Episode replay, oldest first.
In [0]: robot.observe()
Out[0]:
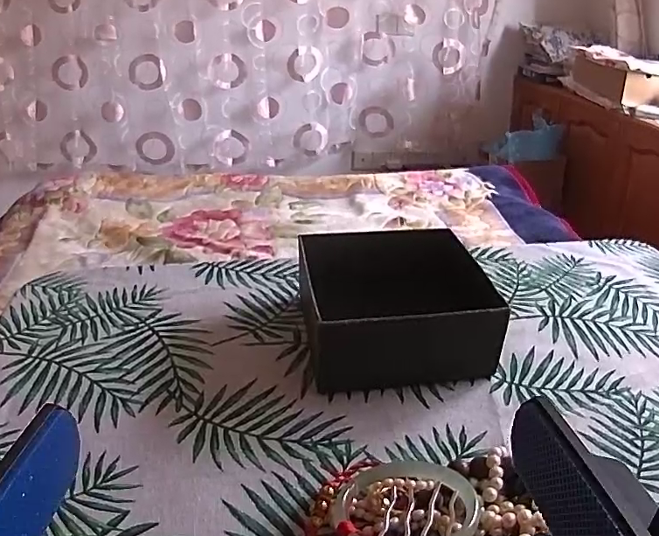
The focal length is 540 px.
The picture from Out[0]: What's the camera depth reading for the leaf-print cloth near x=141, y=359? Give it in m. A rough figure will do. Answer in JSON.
{"answer_m": 0.37}
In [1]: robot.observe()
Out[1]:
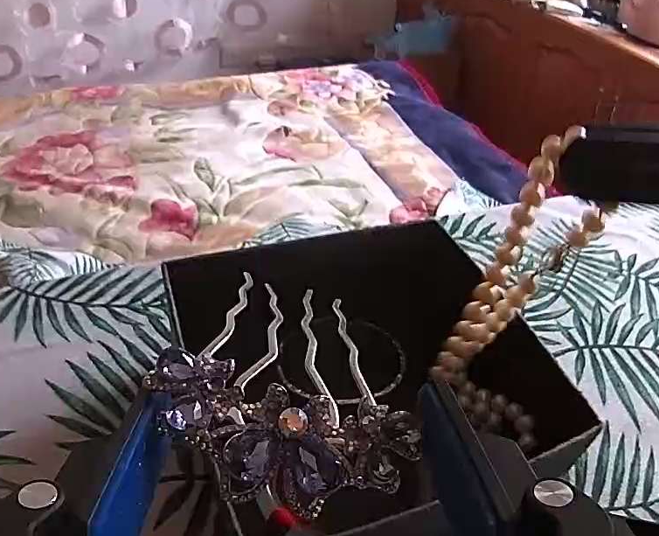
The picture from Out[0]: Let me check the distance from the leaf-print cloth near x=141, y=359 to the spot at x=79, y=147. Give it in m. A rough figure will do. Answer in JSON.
{"answer_m": 1.99}
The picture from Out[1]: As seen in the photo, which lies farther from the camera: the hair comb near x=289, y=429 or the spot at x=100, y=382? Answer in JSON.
{"answer": "spot at x=100, y=382"}
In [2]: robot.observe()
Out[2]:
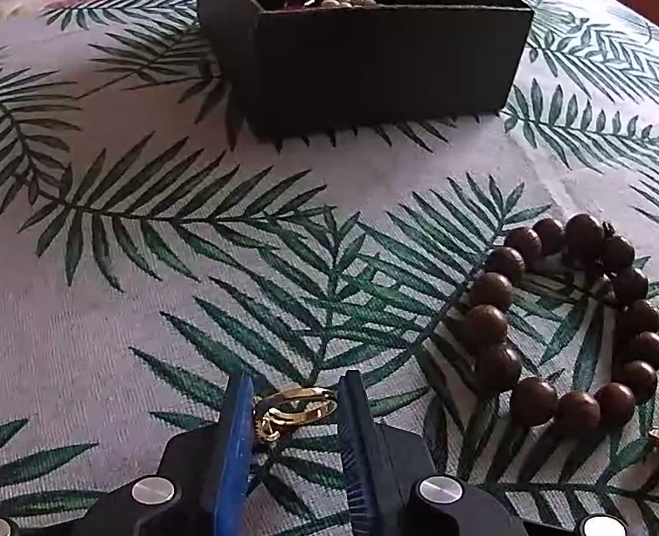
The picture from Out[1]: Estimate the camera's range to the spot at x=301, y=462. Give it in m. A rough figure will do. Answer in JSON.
{"answer_m": 0.11}
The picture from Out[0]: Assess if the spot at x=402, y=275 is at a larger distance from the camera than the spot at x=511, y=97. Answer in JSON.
{"answer": false}
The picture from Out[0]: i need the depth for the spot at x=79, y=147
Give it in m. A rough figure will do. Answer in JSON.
{"answer_m": 2.04}
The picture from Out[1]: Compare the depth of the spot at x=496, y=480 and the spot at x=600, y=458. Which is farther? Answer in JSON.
{"answer": "spot at x=600, y=458"}
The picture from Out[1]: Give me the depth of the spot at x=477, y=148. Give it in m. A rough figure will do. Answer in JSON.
{"answer_m": 1.11}
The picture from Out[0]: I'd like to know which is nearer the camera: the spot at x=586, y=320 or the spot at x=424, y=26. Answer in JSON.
{"answer": "spot at x=586, y=320"}
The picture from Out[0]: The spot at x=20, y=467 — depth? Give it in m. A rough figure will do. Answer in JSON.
{"answer_m": 0.08}
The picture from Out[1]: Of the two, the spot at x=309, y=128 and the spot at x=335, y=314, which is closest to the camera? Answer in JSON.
{"answer": "spot at x=335, y=314"}
